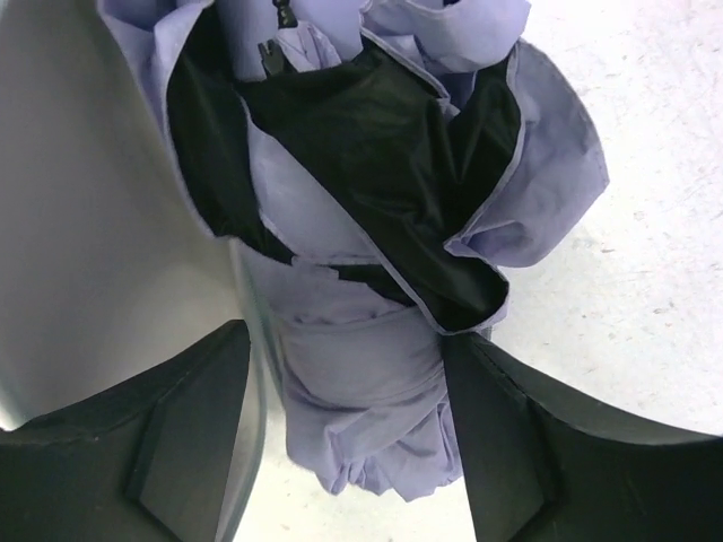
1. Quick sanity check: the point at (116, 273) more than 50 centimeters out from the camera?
no
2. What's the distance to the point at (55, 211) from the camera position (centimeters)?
17.6 centimeters
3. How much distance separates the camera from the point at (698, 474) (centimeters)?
4.6 centimeters
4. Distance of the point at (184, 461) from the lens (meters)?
0.092 meters
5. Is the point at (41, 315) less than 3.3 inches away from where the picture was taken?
no
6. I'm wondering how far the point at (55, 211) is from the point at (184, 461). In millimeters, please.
128 millimeters
